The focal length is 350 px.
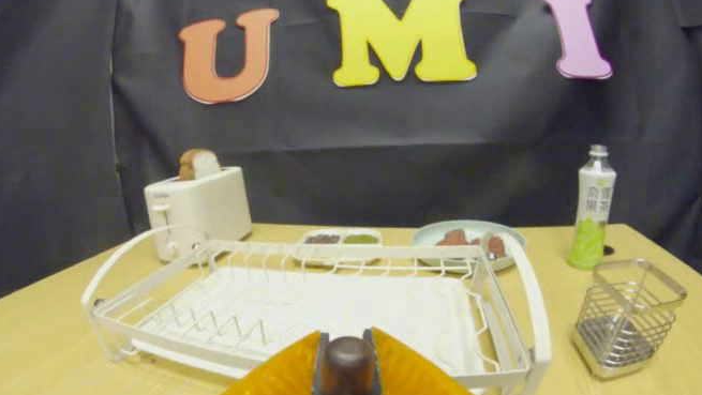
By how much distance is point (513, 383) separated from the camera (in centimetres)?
18.5

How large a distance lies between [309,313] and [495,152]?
0.60m

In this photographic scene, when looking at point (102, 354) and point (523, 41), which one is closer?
point (102, 354)

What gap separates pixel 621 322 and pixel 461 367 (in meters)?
0.16

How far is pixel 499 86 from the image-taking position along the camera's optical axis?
0.71m

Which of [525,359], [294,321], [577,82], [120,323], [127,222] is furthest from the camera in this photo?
[127,222]

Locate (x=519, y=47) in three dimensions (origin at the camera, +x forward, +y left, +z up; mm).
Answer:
(682, -405, 412)

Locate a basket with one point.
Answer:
[628,317]

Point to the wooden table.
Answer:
(58, 381)

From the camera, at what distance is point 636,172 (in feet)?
2.18

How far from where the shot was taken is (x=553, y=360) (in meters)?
0.26

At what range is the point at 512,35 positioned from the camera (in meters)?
0.68

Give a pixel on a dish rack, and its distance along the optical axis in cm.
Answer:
(315, 306), 39.7 cm

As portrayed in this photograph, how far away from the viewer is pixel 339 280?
46.5cm

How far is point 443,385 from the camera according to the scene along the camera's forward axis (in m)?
0.09

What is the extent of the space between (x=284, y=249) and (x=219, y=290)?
0.12m

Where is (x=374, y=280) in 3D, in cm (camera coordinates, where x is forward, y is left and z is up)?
(46.4, -3.3, -13.2)

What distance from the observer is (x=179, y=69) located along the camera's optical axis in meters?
0.84

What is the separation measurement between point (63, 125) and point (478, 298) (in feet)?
3.62

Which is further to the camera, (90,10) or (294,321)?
(90,10)

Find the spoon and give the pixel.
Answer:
(346, 381)
